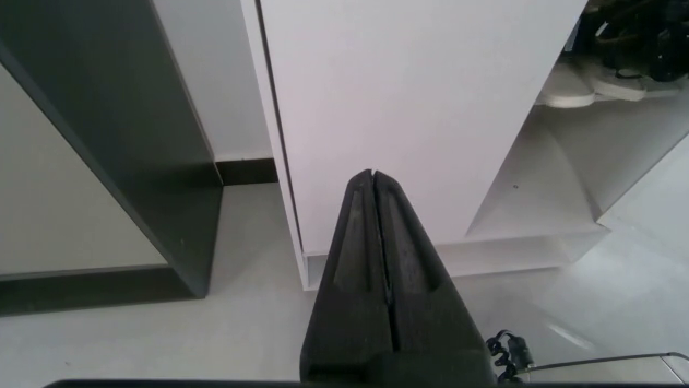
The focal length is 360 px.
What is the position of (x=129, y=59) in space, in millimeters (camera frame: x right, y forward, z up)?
(-283, 468, 177)

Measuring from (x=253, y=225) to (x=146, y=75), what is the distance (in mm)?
364

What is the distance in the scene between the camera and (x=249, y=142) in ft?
2.522

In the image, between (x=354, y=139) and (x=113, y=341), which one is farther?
(x=113, y=341)

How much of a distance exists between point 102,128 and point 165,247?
0.658 ft

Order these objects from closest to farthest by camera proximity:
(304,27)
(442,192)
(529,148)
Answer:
(304,27)
(442,192)
(529,148)

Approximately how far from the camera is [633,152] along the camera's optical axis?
526mm

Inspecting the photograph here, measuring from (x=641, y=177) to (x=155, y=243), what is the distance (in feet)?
2.328

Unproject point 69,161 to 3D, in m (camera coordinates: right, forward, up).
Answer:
(-0.293, 0.378, 0.035)

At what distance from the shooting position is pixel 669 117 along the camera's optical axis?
47.1cm

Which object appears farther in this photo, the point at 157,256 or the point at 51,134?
the point at 157,256

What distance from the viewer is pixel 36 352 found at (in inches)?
24.22

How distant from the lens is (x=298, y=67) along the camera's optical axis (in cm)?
32.2

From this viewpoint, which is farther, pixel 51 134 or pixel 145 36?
pixel 145 36

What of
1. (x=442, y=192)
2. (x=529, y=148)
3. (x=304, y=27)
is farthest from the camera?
(x=529, y=148)

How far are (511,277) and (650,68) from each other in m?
0.420

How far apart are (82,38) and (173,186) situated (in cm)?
24.7

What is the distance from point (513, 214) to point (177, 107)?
1.988 ft

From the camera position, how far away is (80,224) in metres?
0.461

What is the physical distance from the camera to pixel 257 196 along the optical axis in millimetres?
822

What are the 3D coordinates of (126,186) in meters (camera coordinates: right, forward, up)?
(-0.270, 0.438, 0.009)

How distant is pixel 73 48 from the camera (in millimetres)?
363

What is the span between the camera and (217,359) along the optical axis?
61.3 centimetres
